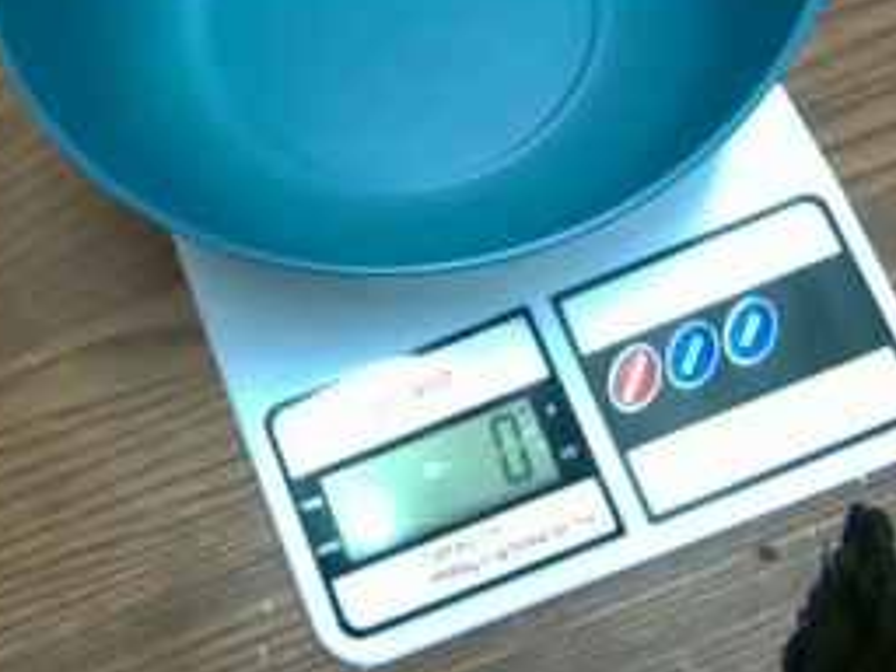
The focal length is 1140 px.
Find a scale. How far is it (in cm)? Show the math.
Position in the image: (544, 414)
Edges: (252, 464), (867, 240)
Size in the image = √((867 − 252)² + (464 − 240)²) = 655 px
True size ≈ 15.3 cm
Depth = focal length × true size ÷ size in the image = 1140 × 15.3 ÷ 655 = 26.6 cm
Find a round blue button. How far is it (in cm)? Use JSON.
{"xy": [754, 327], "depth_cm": 26.3}
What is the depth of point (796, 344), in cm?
26.1
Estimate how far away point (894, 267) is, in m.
0.280
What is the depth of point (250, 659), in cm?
27.3
